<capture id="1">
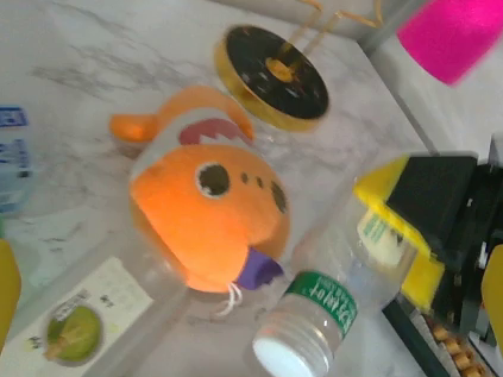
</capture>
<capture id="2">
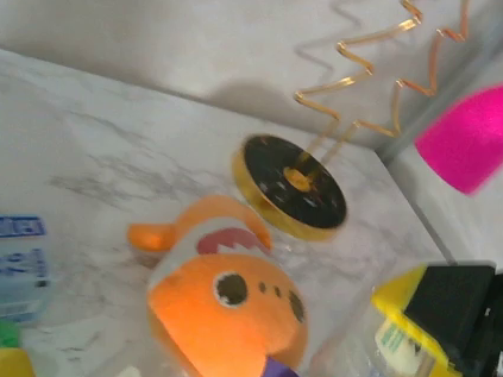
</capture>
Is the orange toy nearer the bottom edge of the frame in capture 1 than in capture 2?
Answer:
No.
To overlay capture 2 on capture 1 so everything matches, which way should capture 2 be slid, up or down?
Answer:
Up.
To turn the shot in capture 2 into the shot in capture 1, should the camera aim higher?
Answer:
No.
